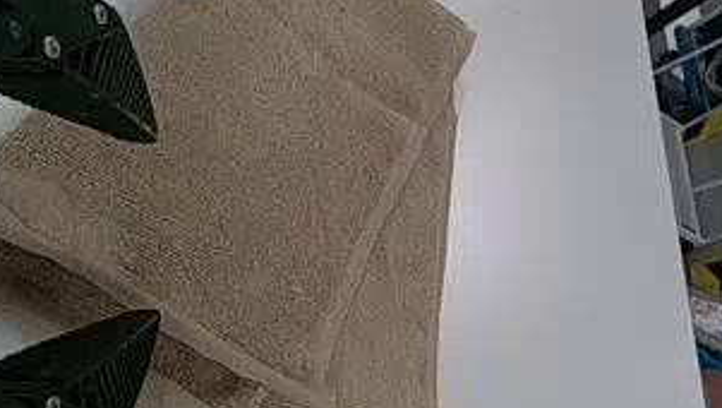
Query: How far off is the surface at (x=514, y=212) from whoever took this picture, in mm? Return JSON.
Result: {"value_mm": 376}
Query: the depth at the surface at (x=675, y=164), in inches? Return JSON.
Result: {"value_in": 83.0}
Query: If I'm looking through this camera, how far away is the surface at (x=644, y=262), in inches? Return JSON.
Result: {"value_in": 17.1}
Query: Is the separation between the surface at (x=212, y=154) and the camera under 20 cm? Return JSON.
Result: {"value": false}
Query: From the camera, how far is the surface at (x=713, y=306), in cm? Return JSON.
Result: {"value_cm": 180.3}
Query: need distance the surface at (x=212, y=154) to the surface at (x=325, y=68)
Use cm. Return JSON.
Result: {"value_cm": 9.5}
